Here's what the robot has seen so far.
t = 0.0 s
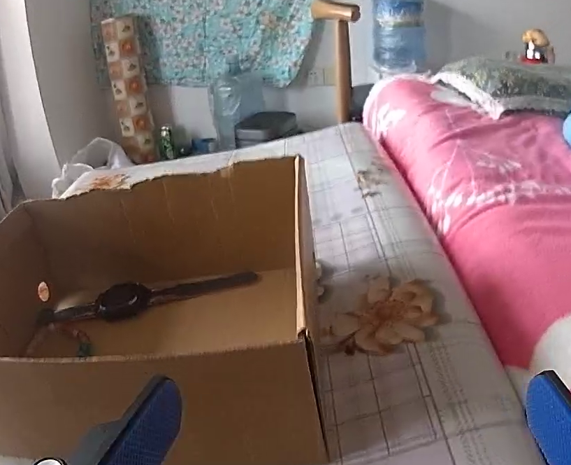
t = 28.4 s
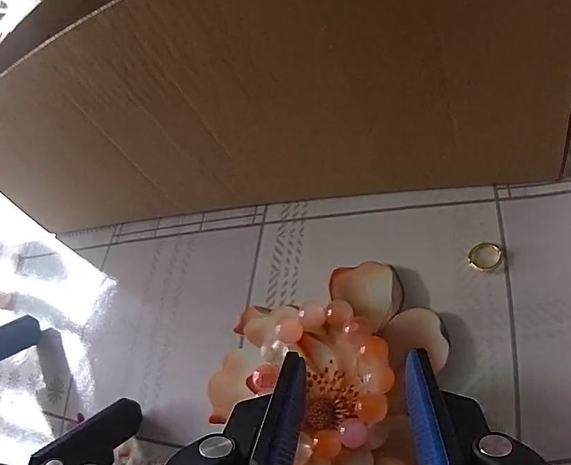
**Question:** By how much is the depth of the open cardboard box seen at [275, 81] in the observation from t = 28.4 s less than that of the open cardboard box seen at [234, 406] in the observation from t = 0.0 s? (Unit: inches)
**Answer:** 2.2

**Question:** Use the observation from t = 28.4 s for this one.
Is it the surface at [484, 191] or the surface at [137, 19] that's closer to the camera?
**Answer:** surface at [137, 19]

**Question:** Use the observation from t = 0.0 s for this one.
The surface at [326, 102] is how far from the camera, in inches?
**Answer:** 81.6

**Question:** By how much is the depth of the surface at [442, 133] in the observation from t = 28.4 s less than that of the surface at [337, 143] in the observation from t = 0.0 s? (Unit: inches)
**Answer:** 20.0

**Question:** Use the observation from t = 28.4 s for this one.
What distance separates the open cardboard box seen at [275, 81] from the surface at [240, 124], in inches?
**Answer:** 1.0

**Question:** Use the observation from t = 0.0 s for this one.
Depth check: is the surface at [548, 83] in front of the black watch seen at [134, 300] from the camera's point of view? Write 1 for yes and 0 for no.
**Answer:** 0

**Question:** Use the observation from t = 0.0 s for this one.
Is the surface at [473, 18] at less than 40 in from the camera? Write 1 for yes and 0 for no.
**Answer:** 0

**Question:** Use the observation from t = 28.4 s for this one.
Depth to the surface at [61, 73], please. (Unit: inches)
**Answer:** 5.2

